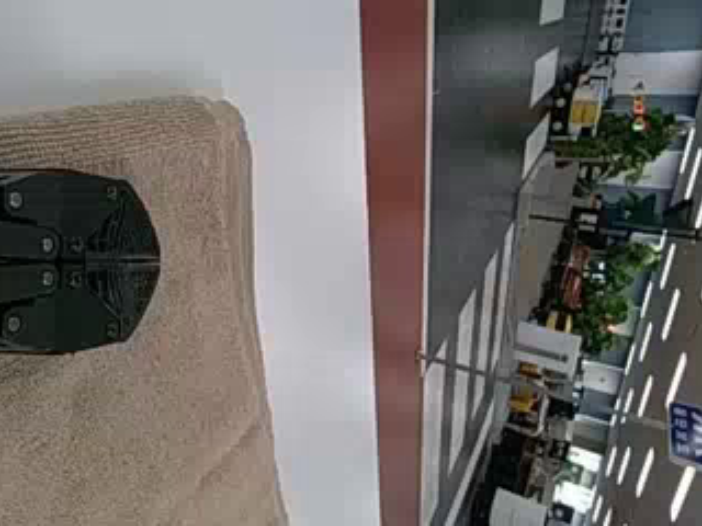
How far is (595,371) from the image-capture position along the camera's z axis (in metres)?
12.752

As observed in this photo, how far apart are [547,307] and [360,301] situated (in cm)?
1021.8

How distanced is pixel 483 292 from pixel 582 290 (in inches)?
270.85

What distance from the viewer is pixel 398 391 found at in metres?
3.326

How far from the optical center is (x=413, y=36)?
251.8 cm

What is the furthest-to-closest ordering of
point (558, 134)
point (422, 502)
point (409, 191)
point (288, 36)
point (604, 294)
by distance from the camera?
point (604, 294) → point (558, 134) → point (422, 502) → point (409, 191) → point (288, 36)

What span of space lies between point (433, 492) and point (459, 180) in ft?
10.757

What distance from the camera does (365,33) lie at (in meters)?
2.043

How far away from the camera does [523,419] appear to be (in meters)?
8.588

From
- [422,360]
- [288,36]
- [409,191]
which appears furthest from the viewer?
[422,360]

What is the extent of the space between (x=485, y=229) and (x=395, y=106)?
2897mm

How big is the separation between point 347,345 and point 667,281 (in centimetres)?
1207.3

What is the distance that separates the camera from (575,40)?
8.954 metres

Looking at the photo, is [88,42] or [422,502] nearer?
[88,42]

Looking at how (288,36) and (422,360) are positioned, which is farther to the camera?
(422,360)

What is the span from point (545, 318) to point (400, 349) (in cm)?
710.1

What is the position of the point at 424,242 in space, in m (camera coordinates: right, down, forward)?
(0.491, -0.141, 3.258)

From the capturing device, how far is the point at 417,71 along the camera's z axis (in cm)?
264.1

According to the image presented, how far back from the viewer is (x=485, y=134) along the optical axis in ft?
14.261

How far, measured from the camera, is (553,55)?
7098 mm

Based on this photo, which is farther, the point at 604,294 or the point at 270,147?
the point at 604,294

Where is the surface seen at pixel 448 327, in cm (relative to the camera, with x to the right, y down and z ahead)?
(86.2, 57.7, 430.5)

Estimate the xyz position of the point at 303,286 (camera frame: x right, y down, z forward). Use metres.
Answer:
(-0.037, 0.018, 0.365)
